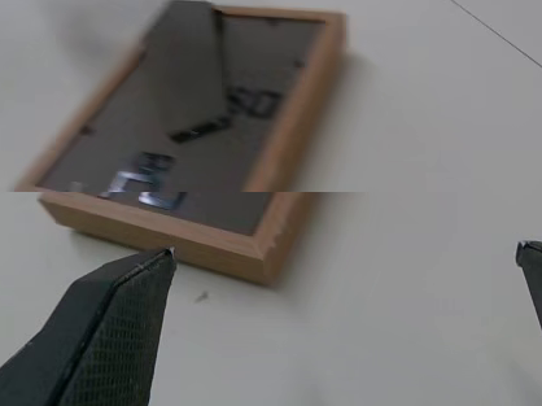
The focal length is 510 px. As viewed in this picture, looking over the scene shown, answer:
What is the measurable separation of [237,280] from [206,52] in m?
0.127

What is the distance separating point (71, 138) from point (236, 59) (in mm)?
89

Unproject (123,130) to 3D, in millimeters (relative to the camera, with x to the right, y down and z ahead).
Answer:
(-69, -34, 245)

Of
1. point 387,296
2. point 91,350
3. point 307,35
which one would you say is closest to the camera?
point 91,350

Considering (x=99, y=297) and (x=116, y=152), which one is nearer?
(x=99, y=297)

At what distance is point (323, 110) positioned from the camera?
10.32 inches

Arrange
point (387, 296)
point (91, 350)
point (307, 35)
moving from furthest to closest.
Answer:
point (307, 35) → point (387, 296) → point (91, 350)

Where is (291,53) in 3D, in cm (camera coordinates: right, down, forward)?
(1.0, -7.5, 25.8)

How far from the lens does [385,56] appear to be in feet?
0.921

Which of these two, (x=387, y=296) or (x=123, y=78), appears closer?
(x=387, y=296)

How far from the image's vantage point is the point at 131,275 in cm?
8.2

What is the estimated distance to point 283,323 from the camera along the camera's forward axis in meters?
0.191

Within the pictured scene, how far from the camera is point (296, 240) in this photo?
0.215m

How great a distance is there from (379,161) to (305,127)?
0.038m

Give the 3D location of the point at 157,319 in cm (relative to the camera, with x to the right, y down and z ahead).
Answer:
(-2.1, 2.1, 9.5)

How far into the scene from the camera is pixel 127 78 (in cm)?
27.0

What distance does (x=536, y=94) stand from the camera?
0.242 metres

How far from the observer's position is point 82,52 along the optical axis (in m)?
0.346

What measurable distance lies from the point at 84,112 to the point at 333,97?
4.94 inches

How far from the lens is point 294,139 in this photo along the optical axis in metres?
0.229

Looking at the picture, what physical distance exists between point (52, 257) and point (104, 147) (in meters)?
0.057
